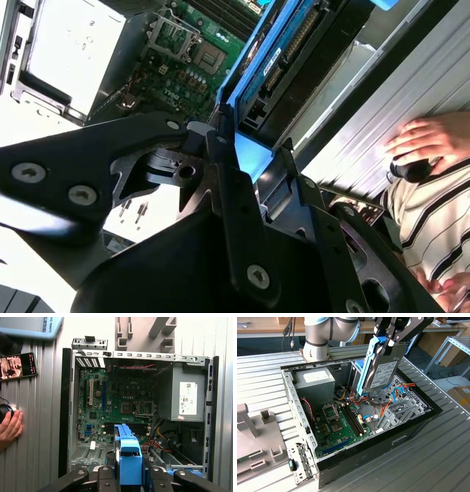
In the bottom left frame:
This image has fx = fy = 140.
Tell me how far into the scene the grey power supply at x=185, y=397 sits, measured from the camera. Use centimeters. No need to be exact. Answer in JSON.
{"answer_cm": 34}
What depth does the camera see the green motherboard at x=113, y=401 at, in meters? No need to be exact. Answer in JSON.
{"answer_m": 0.48}
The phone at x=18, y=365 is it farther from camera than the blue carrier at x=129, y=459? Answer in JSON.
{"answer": true}
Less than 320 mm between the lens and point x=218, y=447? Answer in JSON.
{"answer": false}
